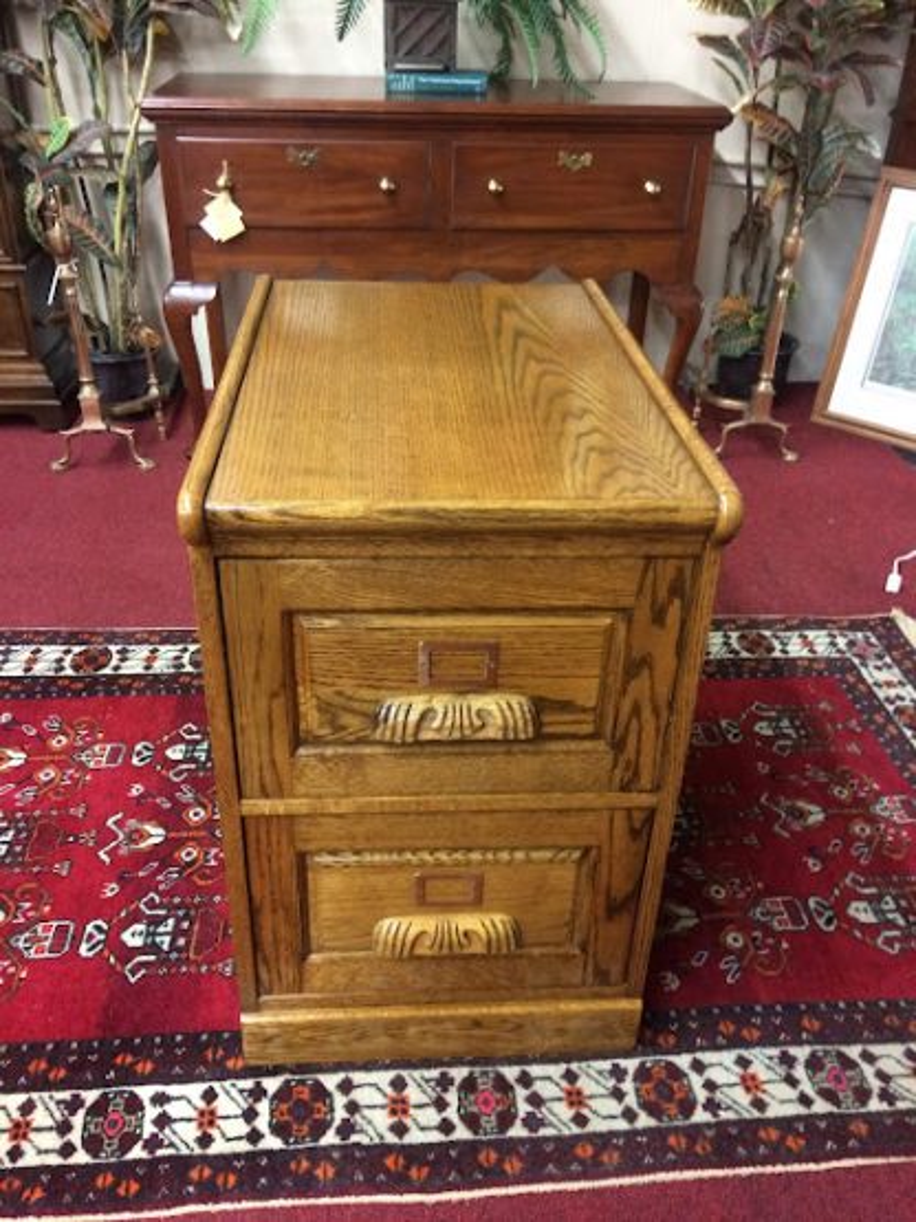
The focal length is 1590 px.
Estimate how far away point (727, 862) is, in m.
2.237
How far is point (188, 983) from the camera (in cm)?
201.1
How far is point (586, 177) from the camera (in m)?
3.012
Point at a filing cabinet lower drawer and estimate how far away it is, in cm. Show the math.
Position in the image: (443, 899)
Edge pixels: (254, 908), (637, 895)
Apparent span = √((637 − 254)² + (908 − 895)²) = 383 px
Real span ≈ 43.9 cm
Depth = focal length × real span / apparent span = 1590 × 43.9 / 383 = 182.2 cm
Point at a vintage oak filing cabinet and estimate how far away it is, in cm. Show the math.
Position in the image: (450, 661)
Edge pixels: (443, 1051), (450, 285)
Apparent span = √((450 − 443)² + (1051 − 285)²) = 766 px
Real span ≈ 83.0 cm
Depth = focal length × real span / apparent span = 1590 × 83.0 / 766 = 172.3 cm
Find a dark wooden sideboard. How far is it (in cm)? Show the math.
Position in the image: (430, 186)
Edge pixels: (166, 186), (703, 190)
Apparent span = √((703 − 166)² + (190 − 186)²) = 537 px
Real span ≈ 100.9 cm
Depth = focal length × real span / apparent span = 1590 × 100.9 / 537 = 298.8 cm
